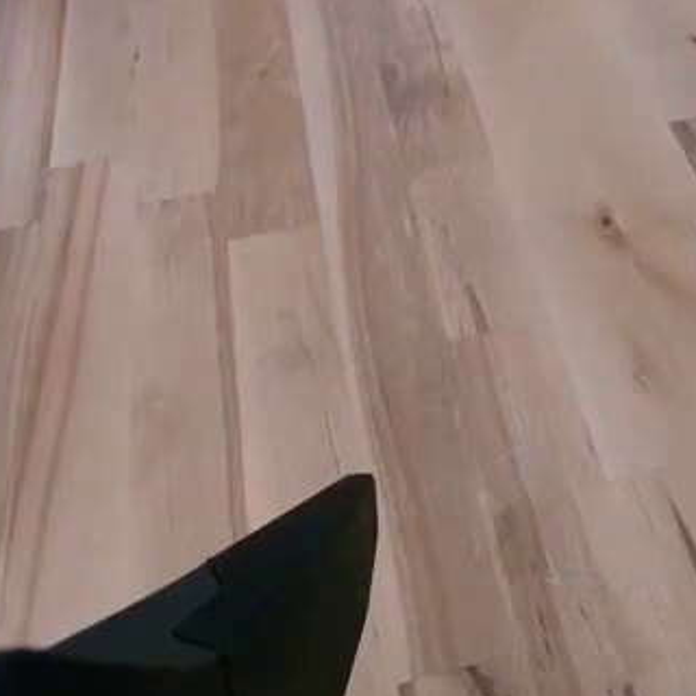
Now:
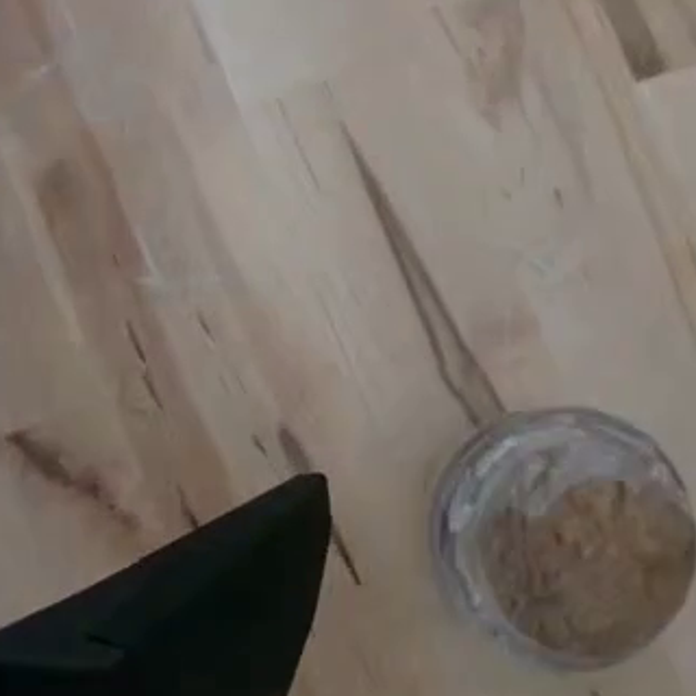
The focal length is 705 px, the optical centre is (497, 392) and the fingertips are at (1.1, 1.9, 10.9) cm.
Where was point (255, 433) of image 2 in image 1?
[609, 686]
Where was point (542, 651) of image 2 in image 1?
out of view
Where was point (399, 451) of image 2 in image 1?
out of view
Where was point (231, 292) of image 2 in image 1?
[598, 592]
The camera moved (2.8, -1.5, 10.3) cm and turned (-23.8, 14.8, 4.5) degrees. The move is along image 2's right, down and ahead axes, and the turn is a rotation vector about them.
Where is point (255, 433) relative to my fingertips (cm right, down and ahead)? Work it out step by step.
Match in image 1: (609, 686)
Lens distortion: small
Without the rotation = (609, 686) rotated by (23.8, -14.8, -4.5) degrees = (432, 374)
Parallax in x = 432 − 255 = 177 px
Pixels from centre = 432 − 497 = -65 px
Depth = (focal length × move right − pixels from centre × move ahead) ÷ parallax = (705 × 2.8 − (-65) × 10.3) ÷ 177 = (1974 − (-669.5)) ÷ 177 = 2643.5 ÷ 177 = 14.9 cm
Right of the camera = (x − centre x) × depth ÷ focal length = (255 − 497) × 14.9 ÷ 705 = -5.1 cm
Down from the camera = (y − centre y) × depth ÷ focal length = (433 − 392) × 14.9 ÷ 705 = 0.9 cm
Offset = (right, down, depth) − fingertips = (-5.1, 0.9, 14.9) − (1.1, 1.9, 10.9) = (-6.2, -1.0, 4.0) cm
Would the fingertips close on that exact spot? no
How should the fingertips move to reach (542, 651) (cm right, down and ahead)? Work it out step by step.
Match in image 1: out of view, so can't triangulate
Estimated depth ≈ 9.7 cm
Right of the camera = (x − centre x) × depth ÷ focal length = (542 − 497) × 9.7 ÷ 705 = 0.6 cm
Down from the camera = (y − centre y) × depth ÷ focal length = (651 − 392) × 9.7 ÷ 705 = 3.6 cm
Offset = (right, down, depth) − fingertips = (0.6, 3.6, 9.7) − (1.1, 1.9, 10.9) = (-0.5, 1.7, -1.2) cm
Would the fingertips close on that exact spot? maybe
